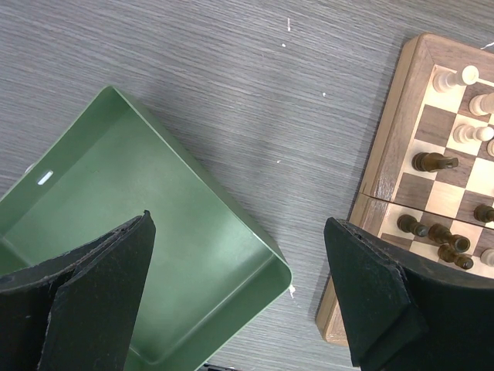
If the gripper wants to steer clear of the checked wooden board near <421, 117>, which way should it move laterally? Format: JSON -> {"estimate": "left"}
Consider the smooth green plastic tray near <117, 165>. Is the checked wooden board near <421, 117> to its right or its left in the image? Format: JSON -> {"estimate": "right"}
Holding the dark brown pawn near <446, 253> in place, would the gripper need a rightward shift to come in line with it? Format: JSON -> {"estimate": true}
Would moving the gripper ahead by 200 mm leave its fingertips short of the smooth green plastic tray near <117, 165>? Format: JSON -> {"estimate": false}
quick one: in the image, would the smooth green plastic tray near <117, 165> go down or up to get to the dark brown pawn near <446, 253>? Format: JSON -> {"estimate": "down"}
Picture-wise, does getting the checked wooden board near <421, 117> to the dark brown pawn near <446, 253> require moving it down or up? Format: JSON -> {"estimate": "down"}
